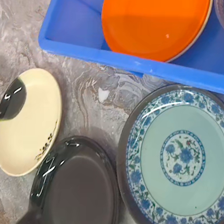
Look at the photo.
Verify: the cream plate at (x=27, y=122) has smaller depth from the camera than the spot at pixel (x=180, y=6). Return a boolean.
false
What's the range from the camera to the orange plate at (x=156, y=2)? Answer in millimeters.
367
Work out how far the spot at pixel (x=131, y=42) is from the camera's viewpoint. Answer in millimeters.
374
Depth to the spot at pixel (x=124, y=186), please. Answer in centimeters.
36.1
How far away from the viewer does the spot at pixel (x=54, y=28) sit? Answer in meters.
0.373
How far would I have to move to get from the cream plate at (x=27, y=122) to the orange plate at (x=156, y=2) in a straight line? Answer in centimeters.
27.4
